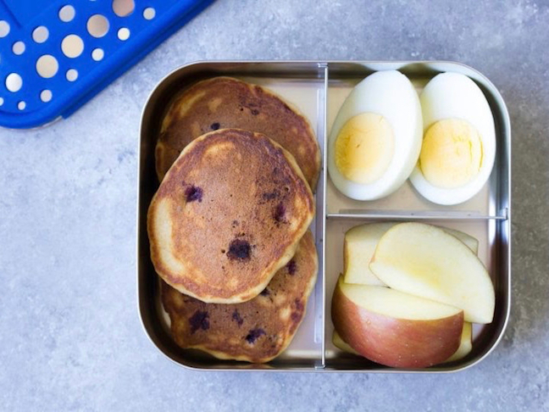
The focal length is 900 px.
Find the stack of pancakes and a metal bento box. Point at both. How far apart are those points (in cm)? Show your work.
Stack of pancakes: pixel (234, 219), depth ≈ 38.3 cm
Metal bento box: pixel (335, 208), depth ≈ 41.3 cm
Difference across the image ≈ 4.5 cm
Depth difference = 41.3 − 38.3 = 3.0 cm
Distance = √(difference across the image² + depth difference²) = √(4.5² + 3.0²) = 5.4 cm
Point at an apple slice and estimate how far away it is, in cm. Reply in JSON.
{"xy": [456, 356], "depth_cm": 40.4}
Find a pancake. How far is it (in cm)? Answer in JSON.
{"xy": [227, 215], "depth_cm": 38.3}
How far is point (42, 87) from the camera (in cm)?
42.7
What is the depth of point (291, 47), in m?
0.426
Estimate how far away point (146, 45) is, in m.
0.425
